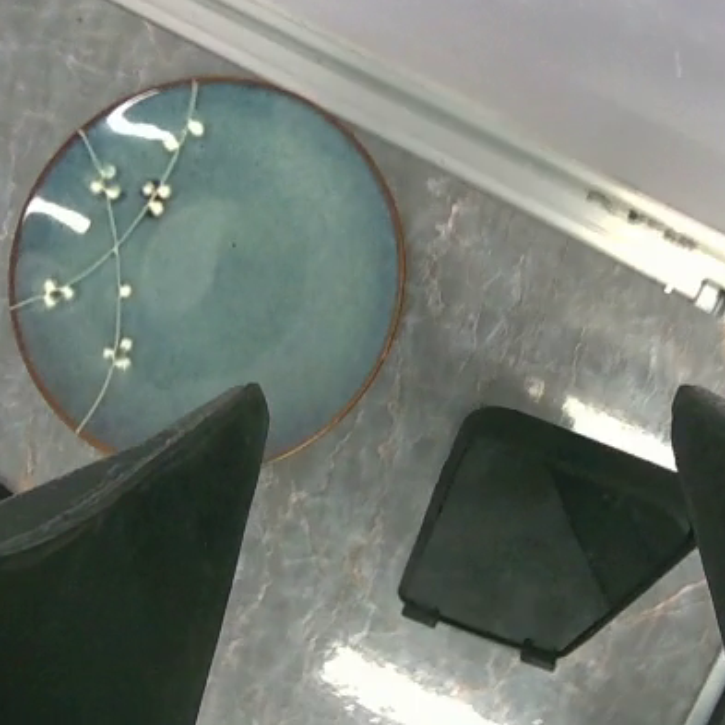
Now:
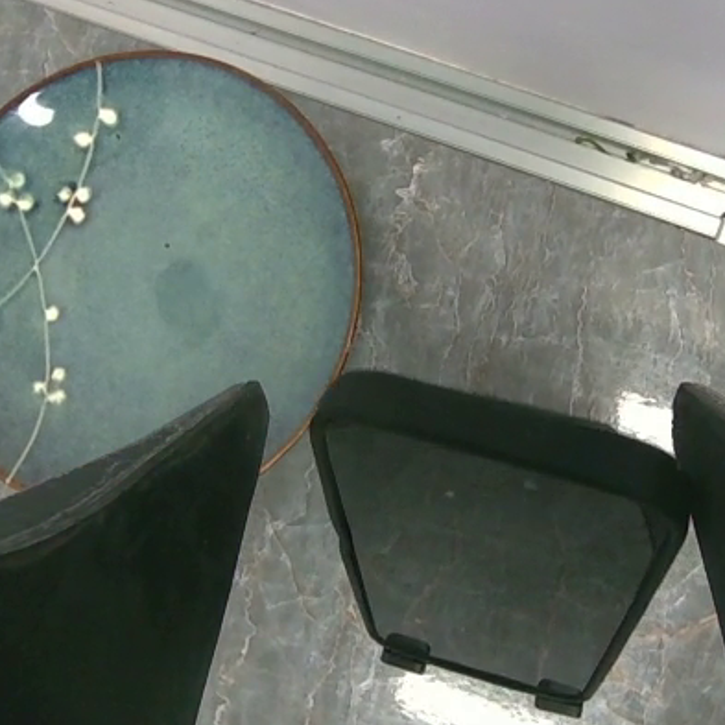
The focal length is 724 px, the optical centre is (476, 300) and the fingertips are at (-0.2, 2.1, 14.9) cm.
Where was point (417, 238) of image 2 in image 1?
[449, 268]
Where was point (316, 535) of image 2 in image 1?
[333, 507]
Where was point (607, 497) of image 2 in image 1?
[621, 493]
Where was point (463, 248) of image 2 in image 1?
[487, 281]
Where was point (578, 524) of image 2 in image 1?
[592, 516]
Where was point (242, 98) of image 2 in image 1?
[316, 130]
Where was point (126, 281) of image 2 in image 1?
[193, 271]
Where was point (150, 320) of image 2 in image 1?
[211, 307]
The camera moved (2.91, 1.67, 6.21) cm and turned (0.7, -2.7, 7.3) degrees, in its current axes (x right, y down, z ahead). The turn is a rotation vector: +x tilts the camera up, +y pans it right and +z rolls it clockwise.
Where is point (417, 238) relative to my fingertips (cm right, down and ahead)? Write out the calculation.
Match in image 1: (449, 268)
Lens distortion: small
With the camera's turn undone = (449, 268) rotated by (-0.7, 2.7, -7.3) degrees = (480, 278)
Parallax in x = 480 - 417 = 63 px
Pixels from centre = 480 - 476 = 4 px
Depth = (focal length * move right - pixels from centre * move ahead) / parallax = (724 * 2.91 - 4 * 6.21) / 63 = (2106.84 - 24.84) / 63 = 2082 / 63 = 33.0 cm
Right of the camera = (x - centre x) * depth / focal length = (417 - 476) * 33.0 / 724 = -2.7 cm
Down from the camera = (y - centre y) * depth / focal length = (238 - 300) * 33.0 / 724 = -2.8 cm
From the fingertips = (right, down, depth) - fingertips = (-2.7, -2.8, 33.0) - (-0.2, 2.1, 14.9) = (-2.5, -4.9, 18.1) cm
Between the fingers? no
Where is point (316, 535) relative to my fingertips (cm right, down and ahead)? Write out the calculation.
Match in image 1: (333, 507)
Lens distortion: small
With the camera's turn undone = (333, 507) rotated by (-0.7, 2.7, -7.3) degrees = (395, 529)
Parallax in x = 395 - 316 = 79 px
Pixels from centre = 395 - 476 = -81 px
Depth = (focal length * move right - pixels from centre * move ahead) / parallax = (724 * 2.91 - (-81) * 6.21) / 79 = (2106.84 - (-503.01)) / 79 = 2609.85 / 79 = 33.0 cm
Right of the camera = (x - centre x) * depth / focal length = (316 - 476) * 33.0 / 724 = -7.3 cm
Down from the camera = (y - centre y) * depth / focal length = (535 - 300) * 33.0 / 724 = 10.7 cm
From the fingertips = (right, down, depth) - fingertips = (-7.3, 10.7, 33.0) - (-0.2, 2.1, 14.9) = (-7.1, 8.6, 18.1) cm
Between the fingers? no
